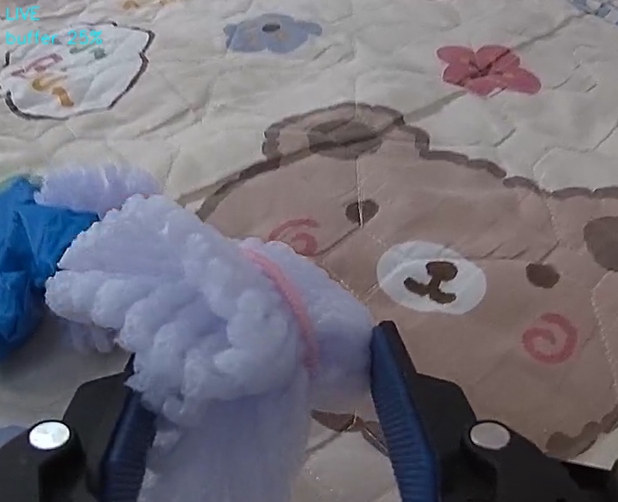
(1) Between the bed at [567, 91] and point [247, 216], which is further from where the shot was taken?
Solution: the bed at [567, 91]
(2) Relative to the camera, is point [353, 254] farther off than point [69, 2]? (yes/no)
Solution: no
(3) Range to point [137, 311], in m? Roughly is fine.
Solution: roughly 0.10 metres
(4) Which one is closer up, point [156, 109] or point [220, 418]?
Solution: point [220, 418]
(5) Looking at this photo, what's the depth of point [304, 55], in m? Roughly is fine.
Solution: roughly 0.38 metres
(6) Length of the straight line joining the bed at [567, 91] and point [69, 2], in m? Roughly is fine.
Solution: roughly 0.53 metres
